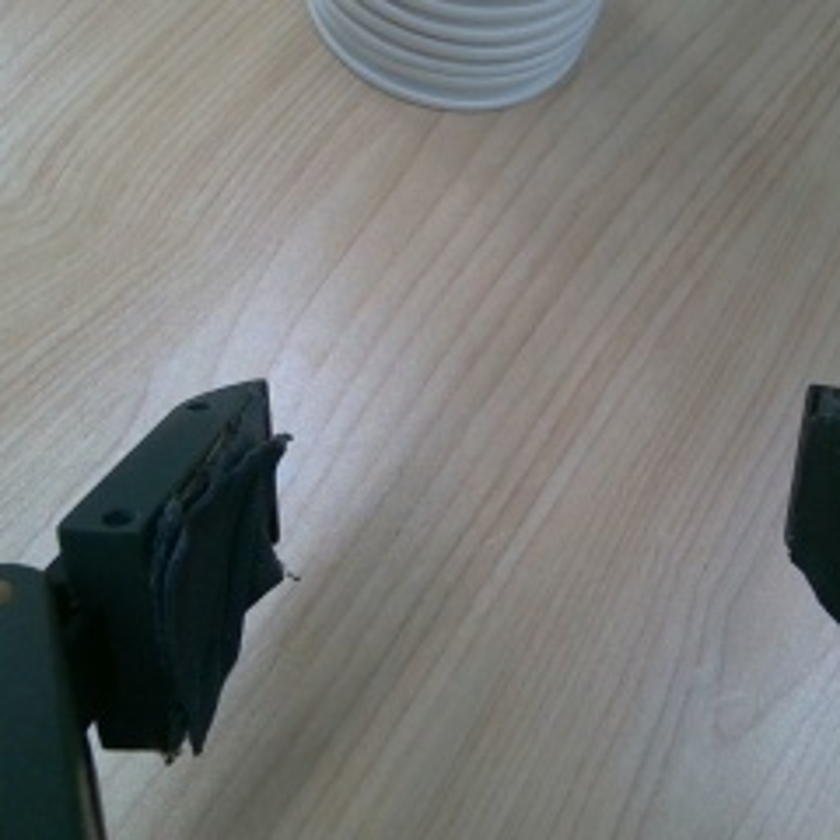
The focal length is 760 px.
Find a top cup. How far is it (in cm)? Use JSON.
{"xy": [456, 54], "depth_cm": 16.2}
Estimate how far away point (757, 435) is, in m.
0.165
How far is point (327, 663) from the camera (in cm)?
13.7
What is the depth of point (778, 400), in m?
0.169
